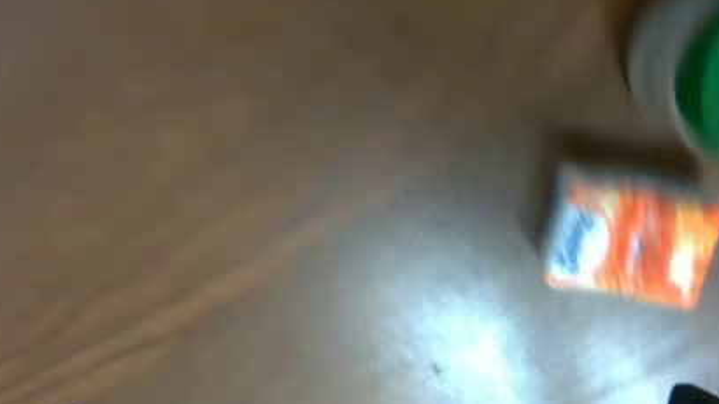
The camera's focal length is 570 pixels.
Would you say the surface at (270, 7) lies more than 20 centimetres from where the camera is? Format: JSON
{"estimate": true}
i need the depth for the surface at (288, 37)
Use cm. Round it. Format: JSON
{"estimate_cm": 29}
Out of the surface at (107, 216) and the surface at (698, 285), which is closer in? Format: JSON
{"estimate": "surface at (698, 285)"}
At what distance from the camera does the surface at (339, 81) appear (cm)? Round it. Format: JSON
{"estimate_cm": 29}
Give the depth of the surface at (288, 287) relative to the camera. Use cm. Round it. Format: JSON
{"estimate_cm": 33}
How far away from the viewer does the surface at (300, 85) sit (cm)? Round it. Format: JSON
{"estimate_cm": 29}
